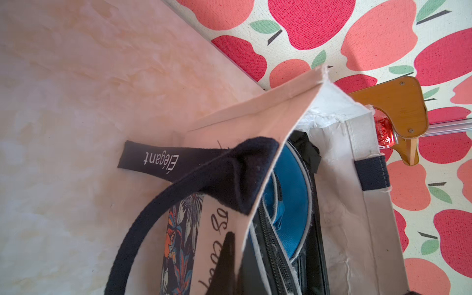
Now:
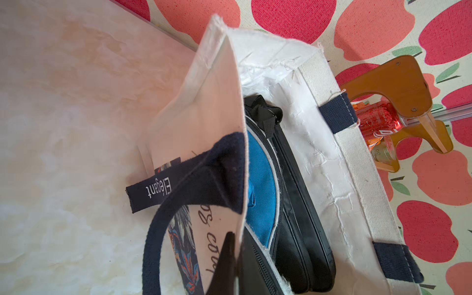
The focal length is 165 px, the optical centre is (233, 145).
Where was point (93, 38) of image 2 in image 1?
out of view
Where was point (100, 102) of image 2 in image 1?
[84, 79]
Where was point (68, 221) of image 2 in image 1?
[40, 227]
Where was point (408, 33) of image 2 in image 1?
[407, 52]
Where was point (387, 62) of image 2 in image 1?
[391, 80]
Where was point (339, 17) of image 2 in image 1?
[352, 25]
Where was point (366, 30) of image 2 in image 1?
[372, 43]
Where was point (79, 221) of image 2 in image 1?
[55, 226]
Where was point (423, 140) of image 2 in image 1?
[394, 151]
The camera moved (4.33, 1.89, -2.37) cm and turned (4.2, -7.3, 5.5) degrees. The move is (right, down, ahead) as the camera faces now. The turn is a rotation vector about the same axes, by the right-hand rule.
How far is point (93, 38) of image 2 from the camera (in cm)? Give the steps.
In image 1: out of view, so can't triangulate
Depth by eye ≈ 28.1 cm
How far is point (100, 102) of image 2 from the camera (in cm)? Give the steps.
In image 1: (84, 79)
Lens distortion: small, but non-square pixels can throw off triangulation
Depth by eye ≈ 26.4 cm
